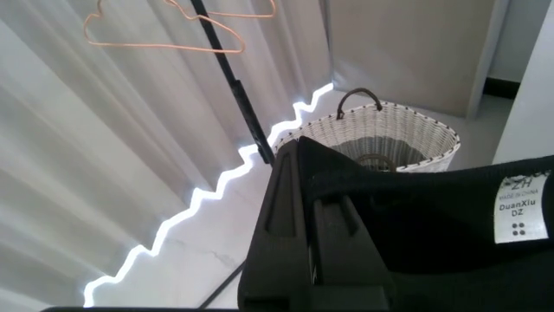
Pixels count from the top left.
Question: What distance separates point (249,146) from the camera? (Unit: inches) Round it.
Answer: roughly 62in

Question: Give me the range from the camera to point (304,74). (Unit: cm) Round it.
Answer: roughly 164cm

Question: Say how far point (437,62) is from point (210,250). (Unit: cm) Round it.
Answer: roughly 135cm

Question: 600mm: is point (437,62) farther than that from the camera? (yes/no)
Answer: yes

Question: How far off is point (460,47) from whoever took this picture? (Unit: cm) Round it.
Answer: roughly 120cm

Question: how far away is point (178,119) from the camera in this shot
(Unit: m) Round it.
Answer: roughly 1.23m

